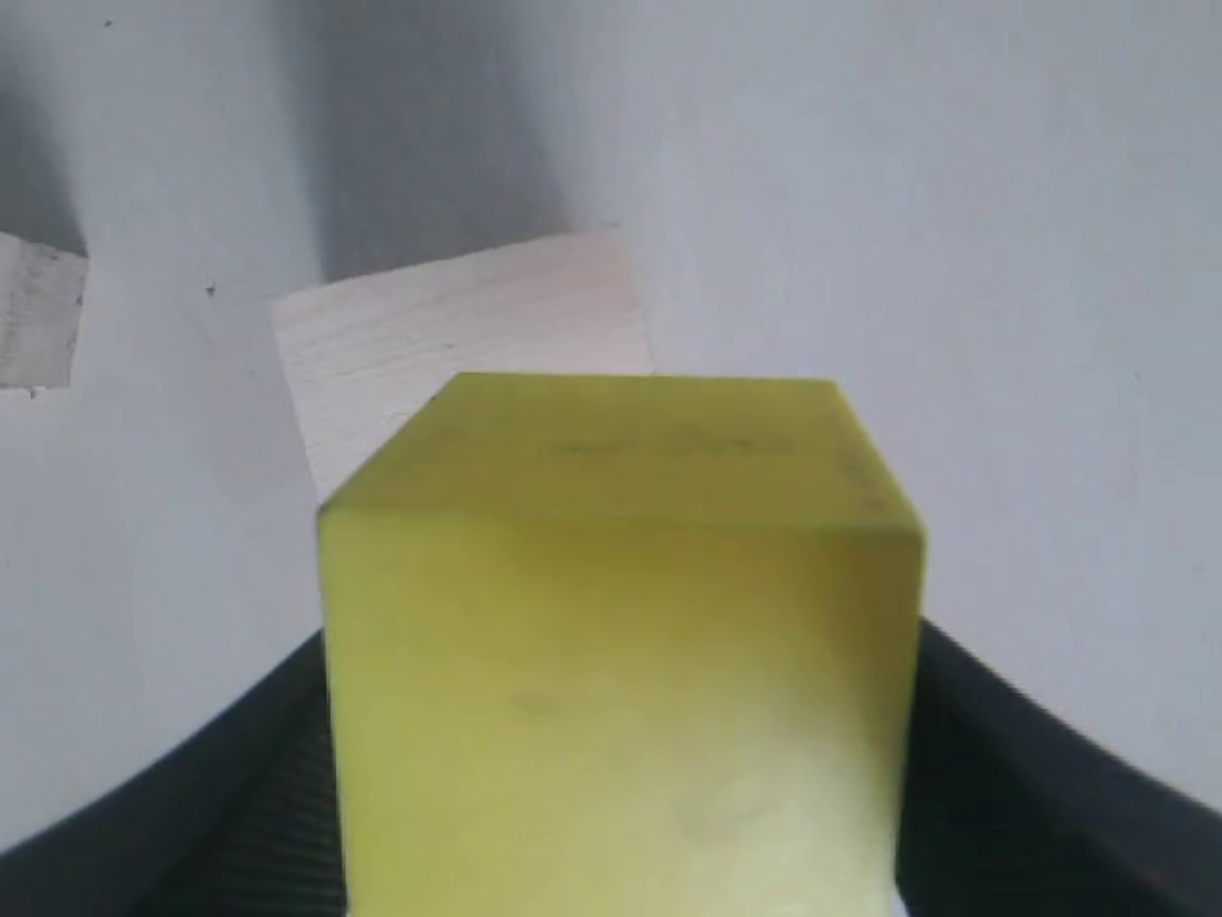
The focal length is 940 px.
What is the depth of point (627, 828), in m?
0.084
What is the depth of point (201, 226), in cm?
27.7
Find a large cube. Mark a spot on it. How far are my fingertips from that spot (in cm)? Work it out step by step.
Where the fingertips would meet: at (619, 685), depth ≈ 12.0 cm
Large cube: at (625, 600), depth ≈ 8.1 cm
Forward = object depth − fingertip depth = 8.1 − 12.0 = -3.9 cm
Right of the fingertips ≈ 0.0 cm
Down from the fingertips ≈ -1.8 cm
Straight-line distance = √(forward² + right² + down²) = √((-3.9)² + 0.0² + (-1.8)²) = 4.3 cm
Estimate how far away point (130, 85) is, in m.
0.275
